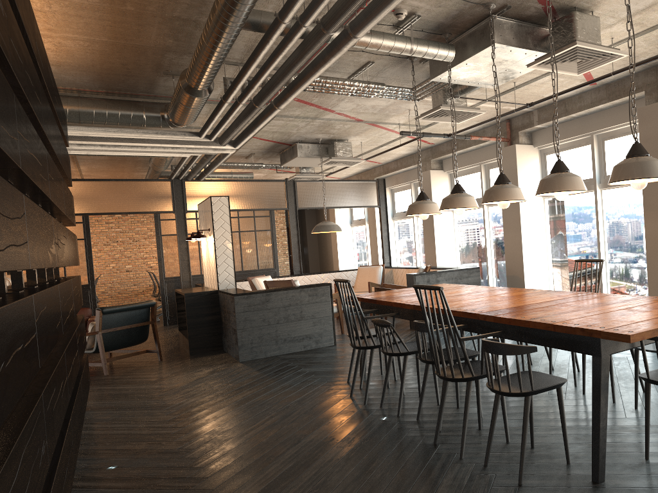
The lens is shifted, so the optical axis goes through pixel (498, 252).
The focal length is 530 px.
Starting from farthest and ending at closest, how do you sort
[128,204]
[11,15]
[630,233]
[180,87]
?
[128,204]
[630,233]
[180,87]
[11,15]

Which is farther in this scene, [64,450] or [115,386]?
[115,386]

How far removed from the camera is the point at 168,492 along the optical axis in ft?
9.78

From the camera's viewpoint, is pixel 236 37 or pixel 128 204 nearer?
pixel 236 37

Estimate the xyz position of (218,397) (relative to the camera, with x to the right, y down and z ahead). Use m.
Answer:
(-2.55, 1.33, 4.88)

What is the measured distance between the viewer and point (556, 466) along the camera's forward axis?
2959 millimetres

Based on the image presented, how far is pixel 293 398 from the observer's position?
467 cm

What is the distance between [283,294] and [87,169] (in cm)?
645

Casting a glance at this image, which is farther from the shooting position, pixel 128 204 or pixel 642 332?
pixel 128 204

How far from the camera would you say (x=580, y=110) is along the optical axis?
7140 millimetres

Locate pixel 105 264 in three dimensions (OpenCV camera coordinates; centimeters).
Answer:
(-948, 31, 1288)

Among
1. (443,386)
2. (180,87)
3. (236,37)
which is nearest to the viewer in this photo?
(443,386)

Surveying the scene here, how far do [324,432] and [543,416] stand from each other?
1554 millimetres

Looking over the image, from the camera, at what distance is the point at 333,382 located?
5126 mm

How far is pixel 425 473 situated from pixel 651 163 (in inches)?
84.3

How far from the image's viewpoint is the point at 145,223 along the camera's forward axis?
43.9 ft

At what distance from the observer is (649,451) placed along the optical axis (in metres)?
3.07

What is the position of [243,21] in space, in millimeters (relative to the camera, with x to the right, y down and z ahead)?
(-1664, -1499, 3474)

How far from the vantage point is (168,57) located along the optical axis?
4.79 m

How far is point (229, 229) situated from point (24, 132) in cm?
548

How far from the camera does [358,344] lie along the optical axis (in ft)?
14.7

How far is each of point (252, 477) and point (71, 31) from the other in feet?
12.1

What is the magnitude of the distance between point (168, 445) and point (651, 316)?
3.39 meters
